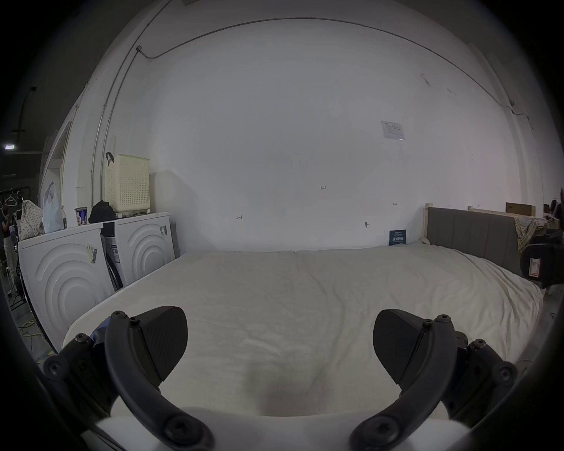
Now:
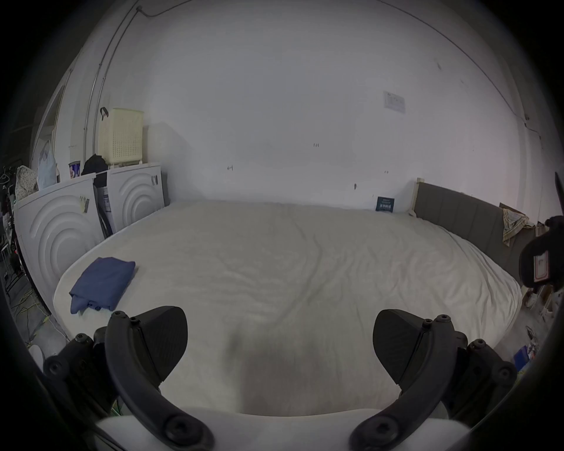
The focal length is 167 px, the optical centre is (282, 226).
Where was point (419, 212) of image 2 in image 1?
[432, 238]
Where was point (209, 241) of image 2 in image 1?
[225, 302]
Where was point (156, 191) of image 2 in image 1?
[165, 242]
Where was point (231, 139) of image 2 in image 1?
[238, 188]
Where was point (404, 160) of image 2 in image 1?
[410, 188]
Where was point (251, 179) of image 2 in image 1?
[261, 228]
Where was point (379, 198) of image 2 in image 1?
[391, 232]
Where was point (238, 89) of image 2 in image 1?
[240, 136]
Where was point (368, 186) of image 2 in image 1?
[377, 222]
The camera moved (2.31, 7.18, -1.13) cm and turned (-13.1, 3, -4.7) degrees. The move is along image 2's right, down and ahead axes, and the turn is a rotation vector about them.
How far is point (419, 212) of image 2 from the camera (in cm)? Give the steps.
In image 1: (432, 238)
Lens distortion: too large to triangulate
Estimated depth ≈ 106.3 cm
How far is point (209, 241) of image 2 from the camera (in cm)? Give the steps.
In image 1: (225, 302)
Lens distortion: too large to triangulate
Estimated depth ≈ 59.3 cm
